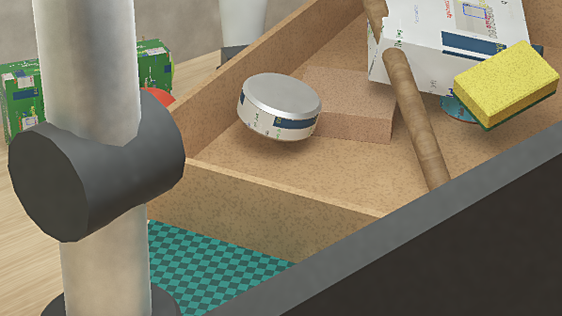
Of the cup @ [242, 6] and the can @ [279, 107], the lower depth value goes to the can.
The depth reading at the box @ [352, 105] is 44.7 inches.
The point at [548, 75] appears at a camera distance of 41.7 inches.
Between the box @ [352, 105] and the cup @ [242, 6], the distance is 8.5 inches.
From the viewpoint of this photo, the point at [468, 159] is 43.5 inches away.
